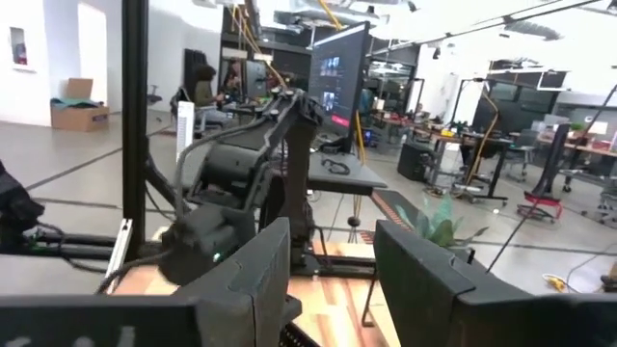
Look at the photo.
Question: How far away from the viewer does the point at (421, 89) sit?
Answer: 501.7 cm

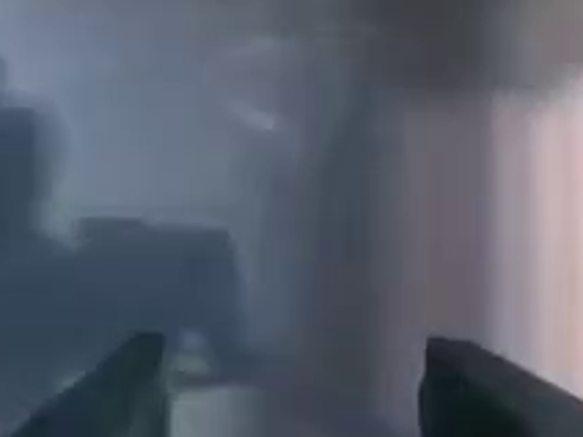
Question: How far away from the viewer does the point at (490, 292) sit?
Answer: 23.5 cm

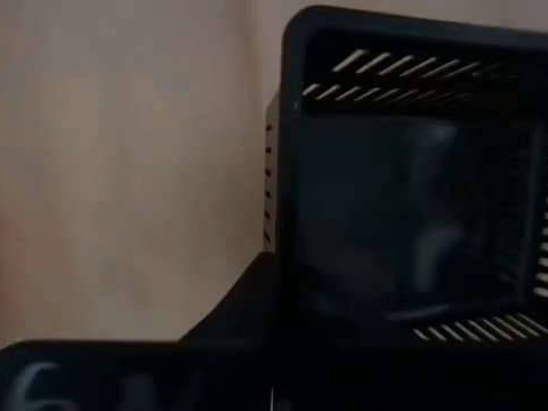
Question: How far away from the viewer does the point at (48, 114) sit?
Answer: 15.7 cm

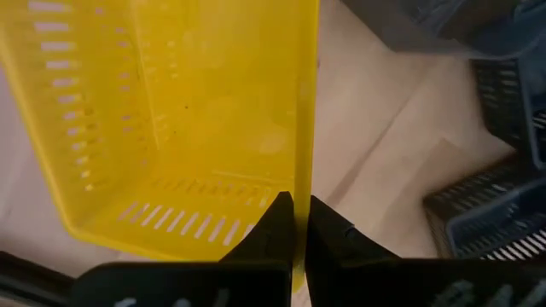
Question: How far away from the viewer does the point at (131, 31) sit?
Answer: 17.1 cm

